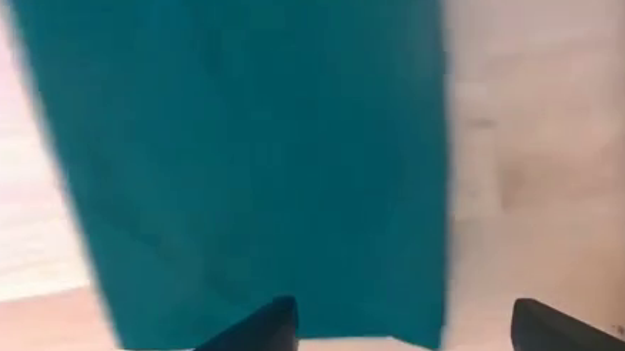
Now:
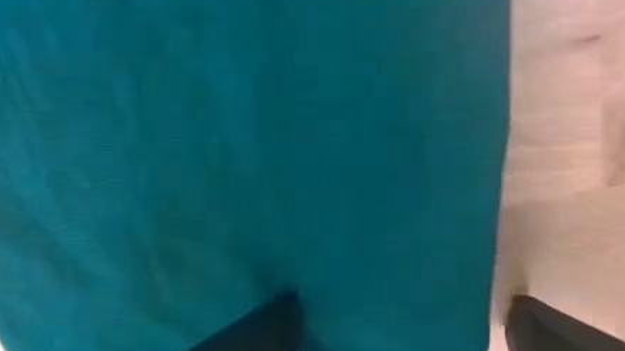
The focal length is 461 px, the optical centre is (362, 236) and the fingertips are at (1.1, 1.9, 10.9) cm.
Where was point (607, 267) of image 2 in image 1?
[505, 266]
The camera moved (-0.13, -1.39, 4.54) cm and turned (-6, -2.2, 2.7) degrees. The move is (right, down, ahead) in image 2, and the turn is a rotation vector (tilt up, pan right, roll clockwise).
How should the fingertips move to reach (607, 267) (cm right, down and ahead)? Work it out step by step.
Match in image 1: (505, 266)
Lens distortion: small
With the camera's turn undone = (505, 266) rotated by (6, 2.2, -2.7) degrees = (525, 210)
Parallax in x = 525 - 607 = -82 px
Pixels from centre = 525 - 362 = 163 px
Depth = (focal length · move right - pixels from centre · move ahead) / parallax = (461 · (-0.13) - 163 · 4.54) / (-82) = (-59.93 - 740.02) / (-82) = -799.95 / (-82) = 9.8 cm
Right of the camera = (x - centre x) · depth / focal length = (607 - 362) · 9.8 / 461 = 5.2 cm
Down from the camera = (y - centre y) · depth / focal length = (267 - 236) · 9.8 / 461 = 0.7 cm
From the fingertips = (right, down, depth) - fingertips = (5.2, 0.7, 9.8) - (1.1, 1.9, 10.9) = (4.1, -1.2, -1.1) cm
Between the fingers? maybe
